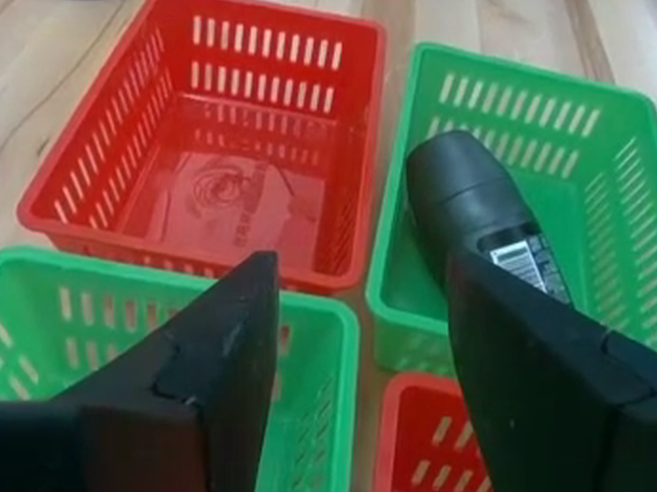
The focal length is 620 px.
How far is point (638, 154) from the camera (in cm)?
27.0
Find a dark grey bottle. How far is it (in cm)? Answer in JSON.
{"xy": [475, 204], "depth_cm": 24.6}
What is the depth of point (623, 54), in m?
0.413
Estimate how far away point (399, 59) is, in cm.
37.7
